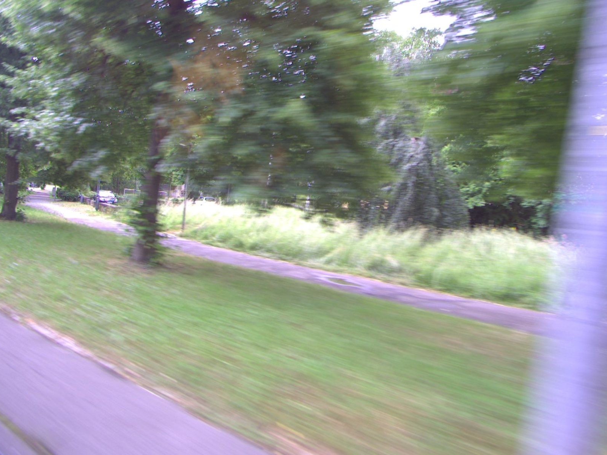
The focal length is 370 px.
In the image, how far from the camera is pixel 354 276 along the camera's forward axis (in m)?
11.1

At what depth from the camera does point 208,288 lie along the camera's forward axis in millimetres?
6218

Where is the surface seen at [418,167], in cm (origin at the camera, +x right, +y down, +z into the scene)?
(493, -246, 1611)

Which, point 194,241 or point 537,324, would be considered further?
point 194,241

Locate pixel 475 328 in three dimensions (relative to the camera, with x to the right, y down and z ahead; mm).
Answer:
(2686, 1511, 5798)

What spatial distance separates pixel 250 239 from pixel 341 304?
932 cm

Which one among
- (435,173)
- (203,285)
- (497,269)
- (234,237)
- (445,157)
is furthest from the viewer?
(435,173)

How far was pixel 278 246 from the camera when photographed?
45.2 ft

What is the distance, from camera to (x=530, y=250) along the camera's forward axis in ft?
48.5

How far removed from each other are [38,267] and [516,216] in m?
26.9

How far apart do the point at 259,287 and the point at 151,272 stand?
7.17 feet

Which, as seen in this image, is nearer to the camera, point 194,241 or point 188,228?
point 194,241

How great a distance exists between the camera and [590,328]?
1.88 m

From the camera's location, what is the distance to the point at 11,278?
18.2 feet

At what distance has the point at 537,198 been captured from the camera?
7.09m

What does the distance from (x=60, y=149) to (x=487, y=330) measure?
9622mm

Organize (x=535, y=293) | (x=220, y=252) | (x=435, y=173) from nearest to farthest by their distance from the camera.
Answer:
(x=535, y=293) → (x=220, y=252) → (x=435, y=173)

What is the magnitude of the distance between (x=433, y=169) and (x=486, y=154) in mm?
13311

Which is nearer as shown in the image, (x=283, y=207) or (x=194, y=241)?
(x=283, y=207)

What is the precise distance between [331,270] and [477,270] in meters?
4.19

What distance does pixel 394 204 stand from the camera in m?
17.8

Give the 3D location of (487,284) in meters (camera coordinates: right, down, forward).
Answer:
(4.83, 1.45, 9.81)

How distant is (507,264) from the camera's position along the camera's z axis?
1096cm
